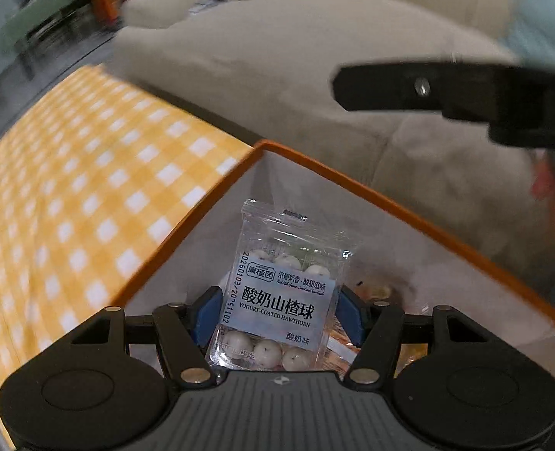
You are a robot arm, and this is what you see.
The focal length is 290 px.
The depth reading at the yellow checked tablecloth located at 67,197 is 34.4 cm.
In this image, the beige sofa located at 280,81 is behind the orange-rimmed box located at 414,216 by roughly 31.6 cm.
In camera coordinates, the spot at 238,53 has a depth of 52.1 cm.
